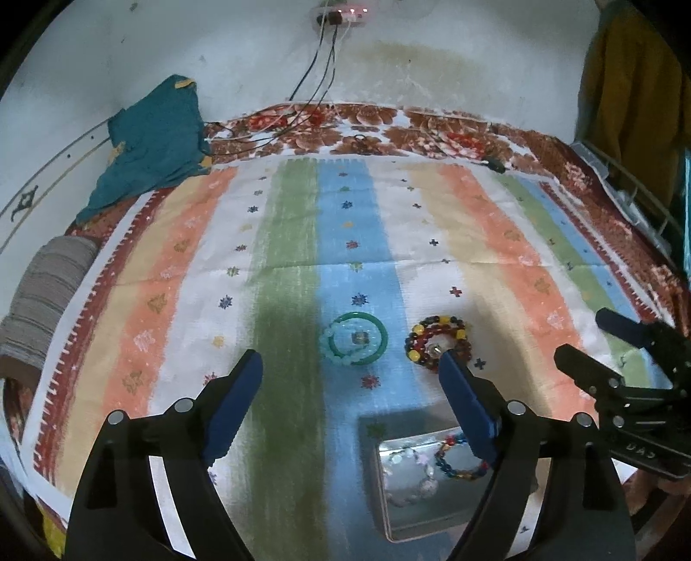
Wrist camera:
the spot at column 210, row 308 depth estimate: 13 inches.
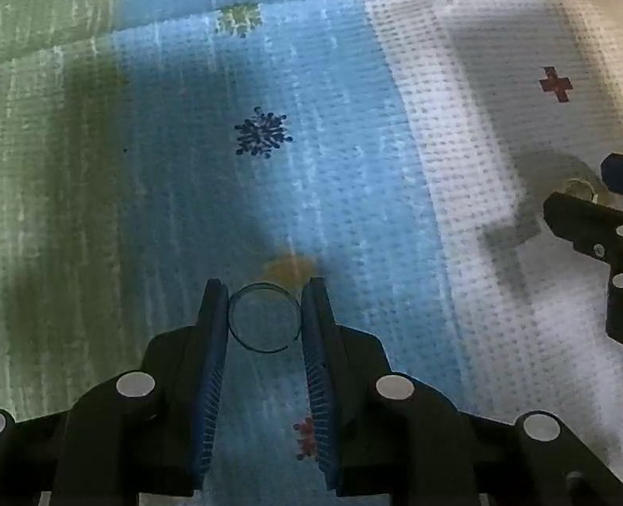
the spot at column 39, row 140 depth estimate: 7 inches.
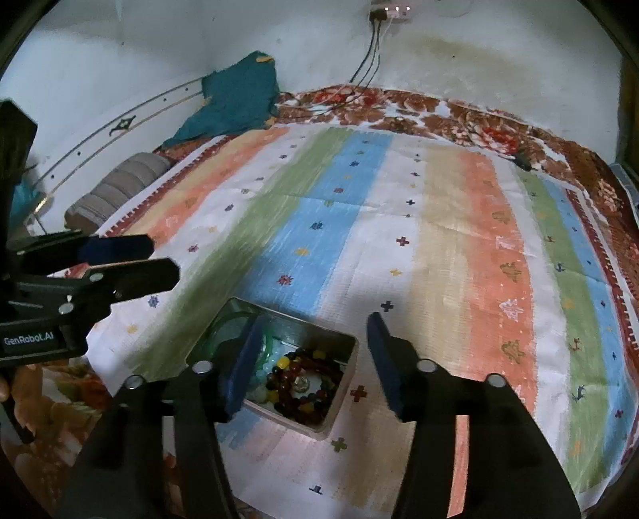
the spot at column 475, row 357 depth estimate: 9 inches.
